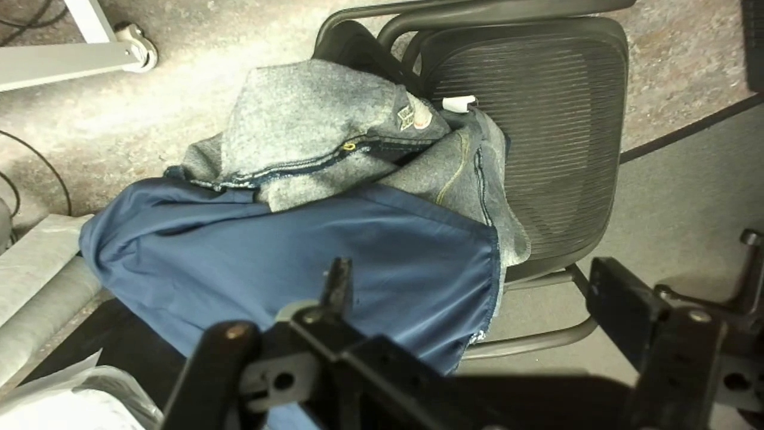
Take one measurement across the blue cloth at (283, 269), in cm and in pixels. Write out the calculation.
Real size ≈ 42.6 cm
Edges: (83, 256), (498, 284)
Size in pixels = sqrt((498 - 83)^2 + (284 - 256)^2) = 416 px
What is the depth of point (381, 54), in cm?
41.1
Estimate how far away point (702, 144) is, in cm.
137.9
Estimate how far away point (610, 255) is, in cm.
150.7
